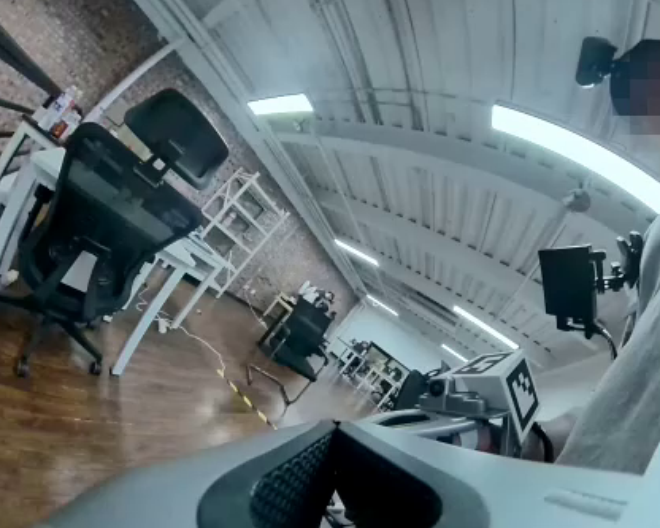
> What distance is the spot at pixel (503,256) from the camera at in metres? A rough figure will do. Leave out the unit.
2.7
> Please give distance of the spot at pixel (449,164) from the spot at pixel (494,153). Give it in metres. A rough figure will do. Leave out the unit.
0.4
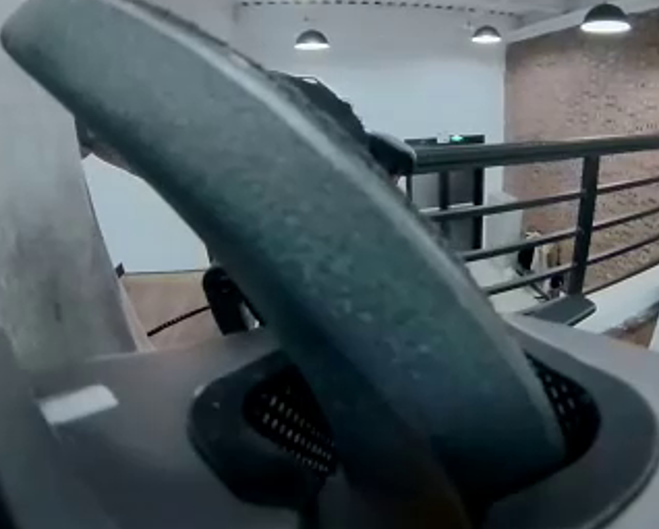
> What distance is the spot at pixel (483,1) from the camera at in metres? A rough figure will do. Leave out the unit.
3.0
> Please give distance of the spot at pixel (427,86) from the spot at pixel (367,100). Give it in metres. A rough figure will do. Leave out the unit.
1.3
